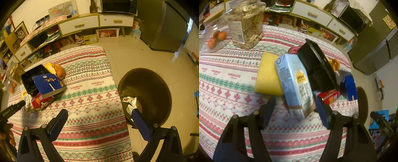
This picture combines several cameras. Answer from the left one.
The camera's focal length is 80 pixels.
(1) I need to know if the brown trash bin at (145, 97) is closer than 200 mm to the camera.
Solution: no
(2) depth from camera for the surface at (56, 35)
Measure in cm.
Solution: around 65.7 cm
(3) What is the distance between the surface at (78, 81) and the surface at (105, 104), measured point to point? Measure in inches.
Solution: around 4.5 in
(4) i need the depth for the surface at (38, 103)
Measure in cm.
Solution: around 17.5 cm
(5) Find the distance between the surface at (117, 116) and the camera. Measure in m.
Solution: around 0.195 m
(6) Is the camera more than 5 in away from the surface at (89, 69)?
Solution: yes
